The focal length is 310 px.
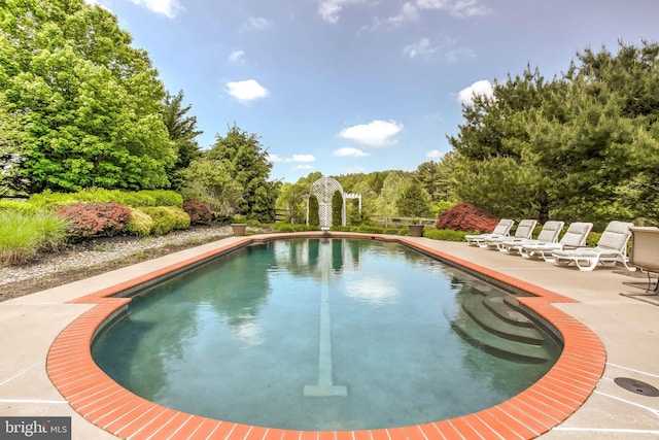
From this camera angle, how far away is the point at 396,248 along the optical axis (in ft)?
42.7

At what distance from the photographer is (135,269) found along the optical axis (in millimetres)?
7109

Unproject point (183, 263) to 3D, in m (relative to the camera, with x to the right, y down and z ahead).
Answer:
(-3.80, 1.13, 8.06)

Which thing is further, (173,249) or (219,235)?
(219,235)

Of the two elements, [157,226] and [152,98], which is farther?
[152,98]

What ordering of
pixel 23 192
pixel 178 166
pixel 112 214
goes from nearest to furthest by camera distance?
pixel 112 214, pixel 23 192, pixel 178 166

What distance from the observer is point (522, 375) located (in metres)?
3.14

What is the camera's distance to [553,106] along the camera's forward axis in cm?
1141

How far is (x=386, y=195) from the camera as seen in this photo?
4212cm

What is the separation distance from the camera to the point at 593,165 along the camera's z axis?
31.1 feet

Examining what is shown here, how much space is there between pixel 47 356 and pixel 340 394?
106 inches

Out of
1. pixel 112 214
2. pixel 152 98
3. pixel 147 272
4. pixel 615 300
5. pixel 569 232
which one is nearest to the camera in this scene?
pixel 615 300

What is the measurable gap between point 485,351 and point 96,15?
64.4ft

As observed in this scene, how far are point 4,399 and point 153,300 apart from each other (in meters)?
3.64

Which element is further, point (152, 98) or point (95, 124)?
point (152, 98)

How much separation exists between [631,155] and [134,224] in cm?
1526

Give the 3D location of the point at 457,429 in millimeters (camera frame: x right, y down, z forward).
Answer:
(785, 1279, 1892)

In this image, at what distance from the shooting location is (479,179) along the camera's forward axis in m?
12.8

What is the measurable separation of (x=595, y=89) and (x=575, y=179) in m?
3.00

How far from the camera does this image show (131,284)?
18.5 ft

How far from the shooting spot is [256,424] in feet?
8.03

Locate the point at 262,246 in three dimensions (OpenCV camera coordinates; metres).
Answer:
(-2.99, 1.19, 13.69)

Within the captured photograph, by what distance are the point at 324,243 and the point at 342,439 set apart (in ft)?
43.7
